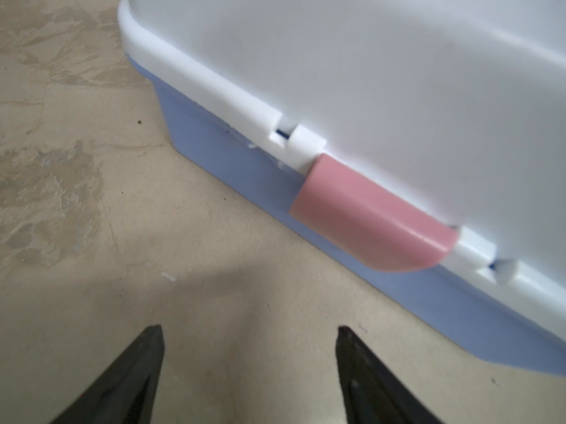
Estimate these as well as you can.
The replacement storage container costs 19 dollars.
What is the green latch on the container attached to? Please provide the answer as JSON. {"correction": "The latch is pink, not green.", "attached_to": "the white rim of the container"}
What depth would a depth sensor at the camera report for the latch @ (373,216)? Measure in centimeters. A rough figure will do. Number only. 8
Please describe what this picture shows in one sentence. The picture shows a plastic container with a white upper part, a blue lower part and a pink latch, resting on a worn beige surface, with two dark gripper fingers visible at the bottom edge.
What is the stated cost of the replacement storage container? The stated cost is 19 dollars.
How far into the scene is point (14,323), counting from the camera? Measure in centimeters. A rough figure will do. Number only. 11
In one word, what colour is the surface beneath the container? Beige
